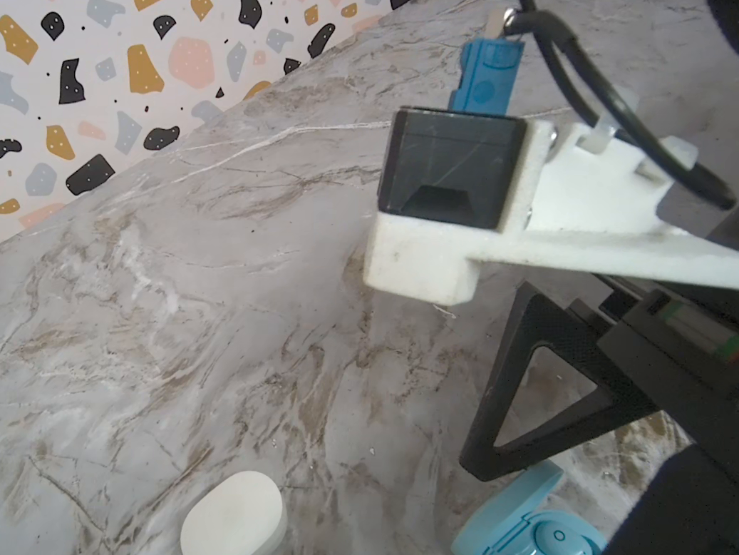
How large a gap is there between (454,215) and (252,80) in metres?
0.574

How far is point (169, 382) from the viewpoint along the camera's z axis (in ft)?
1.049

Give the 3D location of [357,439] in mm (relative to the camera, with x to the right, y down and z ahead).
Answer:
(-9, 92, 289)

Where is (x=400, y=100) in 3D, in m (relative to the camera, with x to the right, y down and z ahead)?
(0.024, -0.174, 0.554)

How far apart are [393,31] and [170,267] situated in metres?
0.437

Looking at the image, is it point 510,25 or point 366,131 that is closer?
point 510,25

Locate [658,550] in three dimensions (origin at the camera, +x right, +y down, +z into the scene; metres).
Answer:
(0.055, 0.052, 0.111)

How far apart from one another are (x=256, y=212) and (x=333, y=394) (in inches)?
8.08

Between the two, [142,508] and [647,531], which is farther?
[142,508]

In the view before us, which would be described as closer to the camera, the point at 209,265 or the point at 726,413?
the point at 726,413

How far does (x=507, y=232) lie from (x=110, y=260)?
40.0 cm

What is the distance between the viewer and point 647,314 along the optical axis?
15.2 cm

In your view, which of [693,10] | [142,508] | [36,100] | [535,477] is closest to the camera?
[535,477]

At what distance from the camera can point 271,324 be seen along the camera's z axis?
35.2 centimetres

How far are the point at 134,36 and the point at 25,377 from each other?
36.8 centimetres

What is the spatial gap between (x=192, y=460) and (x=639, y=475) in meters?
0.240

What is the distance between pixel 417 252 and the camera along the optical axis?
133mm

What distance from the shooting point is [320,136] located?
524 millimetres

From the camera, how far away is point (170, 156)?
535mm

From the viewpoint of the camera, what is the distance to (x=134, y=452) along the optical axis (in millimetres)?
282

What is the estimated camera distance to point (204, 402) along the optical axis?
0.307m

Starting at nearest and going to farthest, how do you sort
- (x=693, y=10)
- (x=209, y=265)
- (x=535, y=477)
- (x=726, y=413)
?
(x=726, y=413), (x=535, y=477), (x=209, y=265), (x=693, y=10)

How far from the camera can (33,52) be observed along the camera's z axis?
0.432 meters
